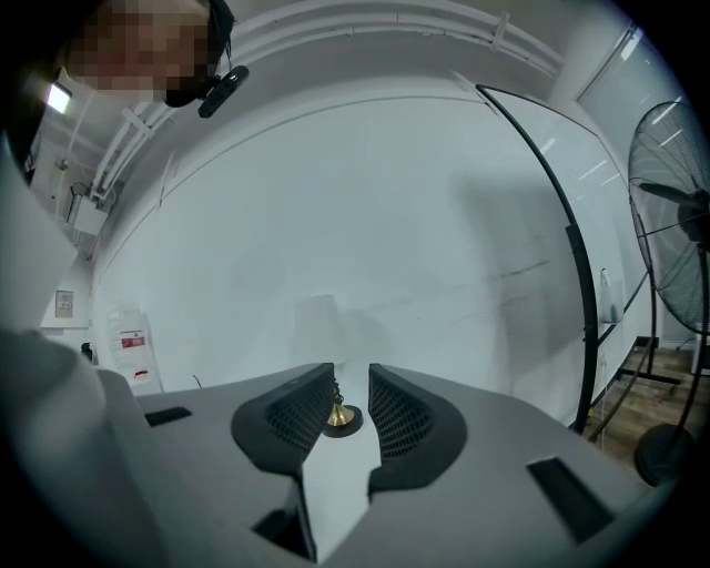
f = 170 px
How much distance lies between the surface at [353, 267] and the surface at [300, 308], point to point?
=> 232 millimeters
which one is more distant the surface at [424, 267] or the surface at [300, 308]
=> the surface at [424, 267]
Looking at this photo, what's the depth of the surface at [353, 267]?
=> 577 millimeters
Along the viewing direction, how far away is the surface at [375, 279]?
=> 564 millimeters
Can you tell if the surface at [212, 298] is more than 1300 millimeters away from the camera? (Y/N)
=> N
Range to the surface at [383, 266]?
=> 568 millimeters
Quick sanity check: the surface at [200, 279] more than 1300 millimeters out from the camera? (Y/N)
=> N
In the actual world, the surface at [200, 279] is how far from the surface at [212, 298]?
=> 146 millimeters
